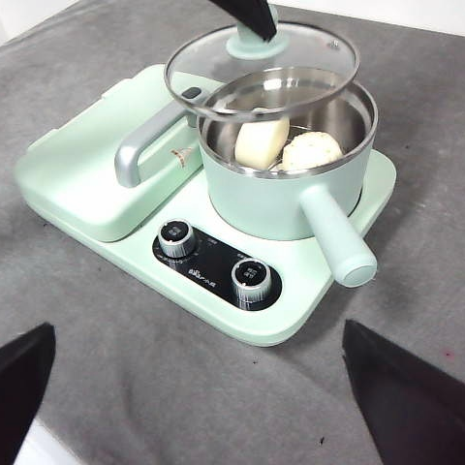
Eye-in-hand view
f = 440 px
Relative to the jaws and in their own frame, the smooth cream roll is 5.7cm right, 0.2cm up and 30.0cm forward.
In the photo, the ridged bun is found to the right of the gripper.
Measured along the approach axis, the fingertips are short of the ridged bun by 28.1cm.
